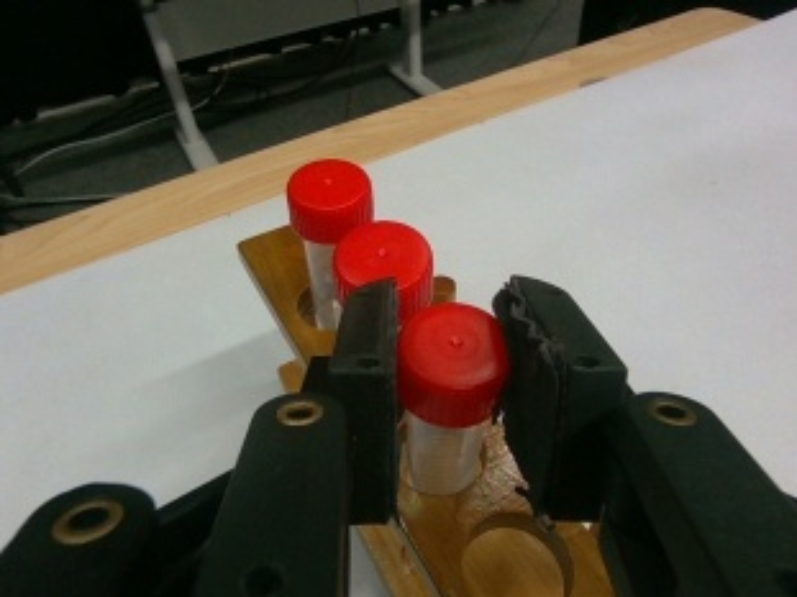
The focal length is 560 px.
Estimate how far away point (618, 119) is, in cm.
41.5
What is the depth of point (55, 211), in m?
1.453
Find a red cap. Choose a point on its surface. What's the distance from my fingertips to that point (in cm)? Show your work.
Where the fingertips would meet: at (447, 345), depth: about 11.4 cm
Red cap: at (454, 359), depth: about 8.8 cm
Forward = object depth - fingertip depth = 8.8 - 11.4 = -2.6 cm
Right of the fingertips: about -0.1 cm
Down from the fingertips: about 0.1 cm
Distance = sqrt(forward^2 + right^2 + down^2) = sqrt((-2.6)^2 + (-0.1)^2 + 0.1^2) = 2.6 cm
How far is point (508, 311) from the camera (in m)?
0.093
